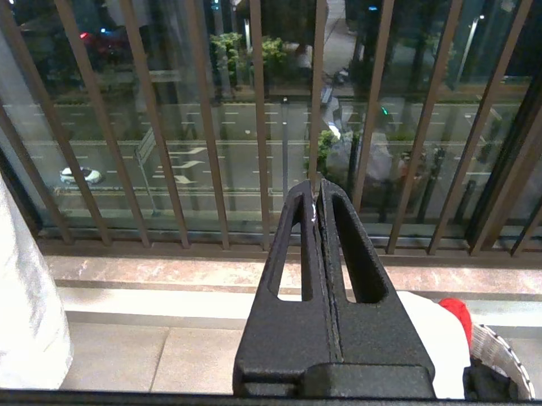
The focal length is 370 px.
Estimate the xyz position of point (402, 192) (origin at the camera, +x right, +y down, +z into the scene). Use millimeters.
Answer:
(357, -29, 998)

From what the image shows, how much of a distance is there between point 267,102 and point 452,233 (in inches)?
27.91

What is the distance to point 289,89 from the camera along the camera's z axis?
826 mm

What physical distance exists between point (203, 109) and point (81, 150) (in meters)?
0.384

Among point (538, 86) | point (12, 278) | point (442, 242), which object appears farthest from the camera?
point (442, 242)

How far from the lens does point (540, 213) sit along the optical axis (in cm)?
99.1

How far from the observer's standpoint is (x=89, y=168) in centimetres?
104.4

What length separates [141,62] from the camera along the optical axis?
0.807 metres

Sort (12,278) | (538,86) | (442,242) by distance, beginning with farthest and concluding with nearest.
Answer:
(442,242)
(538,86)
(12,278)

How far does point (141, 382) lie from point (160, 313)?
22.1 centimetres

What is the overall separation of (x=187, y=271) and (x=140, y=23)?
2.304 feet

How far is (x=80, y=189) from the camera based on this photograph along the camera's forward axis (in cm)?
108.7

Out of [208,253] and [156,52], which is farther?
[208,253]

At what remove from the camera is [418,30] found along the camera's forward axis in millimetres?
718

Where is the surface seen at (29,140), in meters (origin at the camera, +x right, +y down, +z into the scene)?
(-0.645, -0.168, 1.002)

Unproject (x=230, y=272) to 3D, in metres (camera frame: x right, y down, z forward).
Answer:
(-0.126, 0.214, 1.151)

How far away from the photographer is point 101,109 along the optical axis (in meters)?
0.899

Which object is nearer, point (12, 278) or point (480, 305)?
point (12, 278)

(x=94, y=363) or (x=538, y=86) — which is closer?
(x=538, y=86)

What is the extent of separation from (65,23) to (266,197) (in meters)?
0.597

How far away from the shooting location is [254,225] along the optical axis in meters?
1.130

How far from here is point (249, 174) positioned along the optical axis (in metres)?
1.000

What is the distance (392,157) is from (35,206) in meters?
1.092
